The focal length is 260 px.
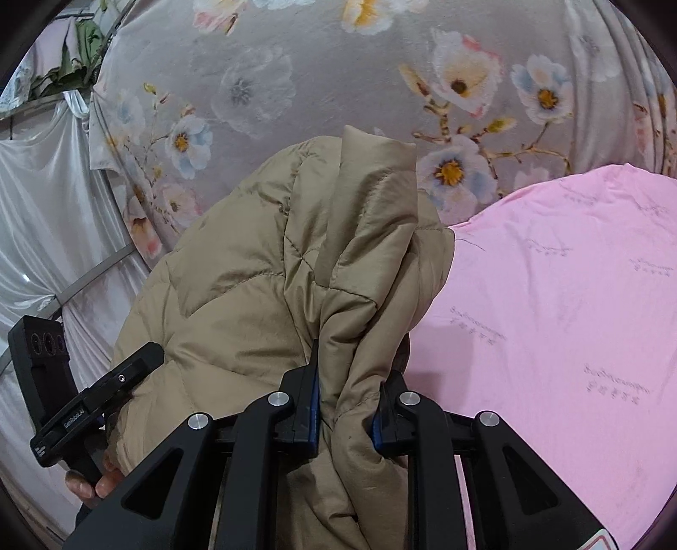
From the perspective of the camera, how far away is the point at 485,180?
489mm

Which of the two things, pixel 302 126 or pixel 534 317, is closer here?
pixel 534 317

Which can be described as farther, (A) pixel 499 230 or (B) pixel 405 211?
(A) pixel 499 230

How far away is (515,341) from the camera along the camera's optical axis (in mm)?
279

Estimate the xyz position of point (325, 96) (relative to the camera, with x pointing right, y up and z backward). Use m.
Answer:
(-0.032, 0.369, -0.419)

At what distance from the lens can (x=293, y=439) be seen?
0.07m

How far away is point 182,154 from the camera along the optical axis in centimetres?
52.4

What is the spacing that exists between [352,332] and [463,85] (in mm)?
532

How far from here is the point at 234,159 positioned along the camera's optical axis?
53.0 cm

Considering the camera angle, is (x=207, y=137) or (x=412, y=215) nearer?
(x=412, y=215)

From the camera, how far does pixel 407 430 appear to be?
6.7cm

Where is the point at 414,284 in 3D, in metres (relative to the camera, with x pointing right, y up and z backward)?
(0.029, 0.000, -0.101)

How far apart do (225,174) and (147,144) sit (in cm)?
28.7

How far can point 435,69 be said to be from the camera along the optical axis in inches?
13.66

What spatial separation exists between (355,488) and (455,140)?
22.30 inches

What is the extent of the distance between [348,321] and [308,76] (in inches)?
20.40

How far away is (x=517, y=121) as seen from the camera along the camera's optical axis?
0.37m

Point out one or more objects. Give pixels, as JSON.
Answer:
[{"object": "pink sheet", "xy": [571, 317]}]
